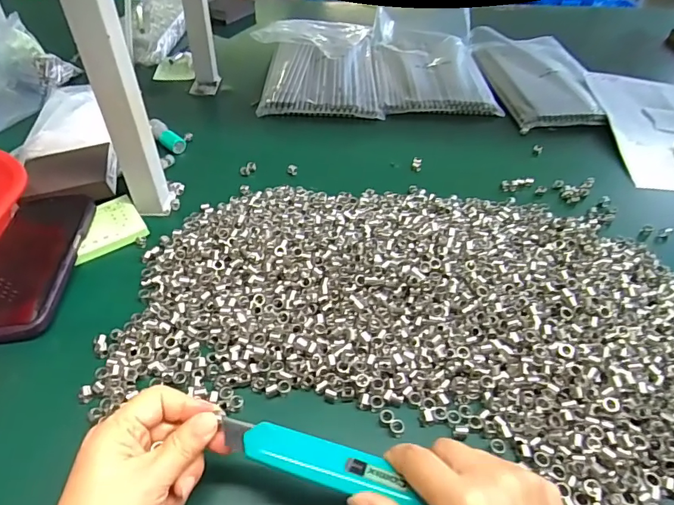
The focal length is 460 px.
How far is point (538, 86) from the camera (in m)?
0.755
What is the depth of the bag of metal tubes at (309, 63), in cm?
77.5
